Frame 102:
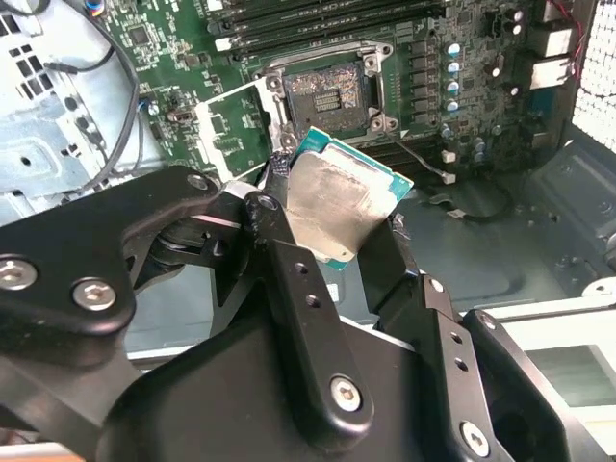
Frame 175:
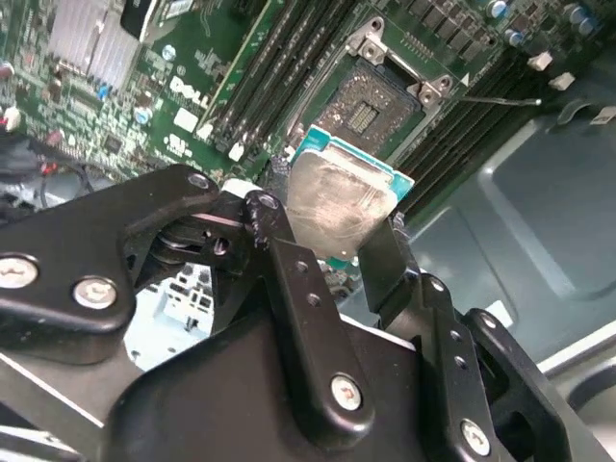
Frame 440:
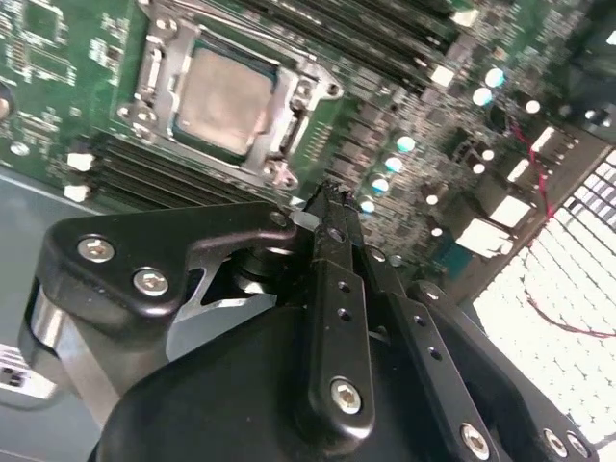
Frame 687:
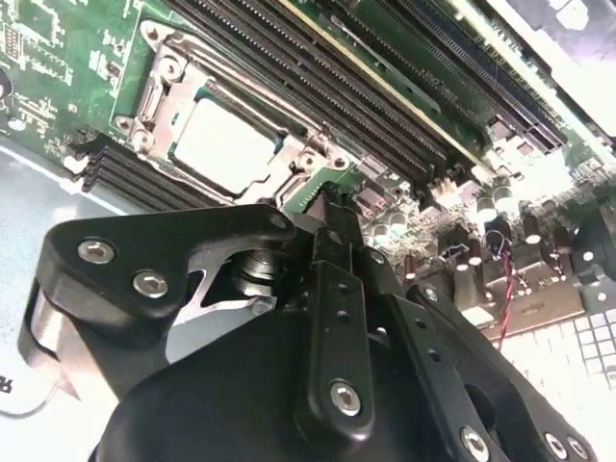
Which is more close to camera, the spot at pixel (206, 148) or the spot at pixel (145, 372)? spot at pixel (145, 372)
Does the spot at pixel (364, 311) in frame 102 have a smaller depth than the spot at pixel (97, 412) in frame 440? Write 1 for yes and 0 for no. 0
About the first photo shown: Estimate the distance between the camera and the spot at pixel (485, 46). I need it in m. 0.265
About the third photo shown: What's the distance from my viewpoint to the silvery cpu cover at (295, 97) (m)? 0.188
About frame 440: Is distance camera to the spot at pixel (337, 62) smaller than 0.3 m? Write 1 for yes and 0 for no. 1
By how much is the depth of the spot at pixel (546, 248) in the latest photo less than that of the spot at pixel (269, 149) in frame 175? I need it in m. 0.084
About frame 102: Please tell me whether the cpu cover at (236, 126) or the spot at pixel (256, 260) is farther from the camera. cpu cover at (236, 126)
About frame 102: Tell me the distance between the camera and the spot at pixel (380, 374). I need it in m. 0.079
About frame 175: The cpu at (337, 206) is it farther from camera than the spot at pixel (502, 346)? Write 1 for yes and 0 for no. 1
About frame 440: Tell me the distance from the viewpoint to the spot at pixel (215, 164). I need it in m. 0.213
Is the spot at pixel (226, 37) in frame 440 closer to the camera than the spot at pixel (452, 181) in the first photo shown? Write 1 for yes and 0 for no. 1
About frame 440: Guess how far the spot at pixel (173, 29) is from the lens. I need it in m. 0.172
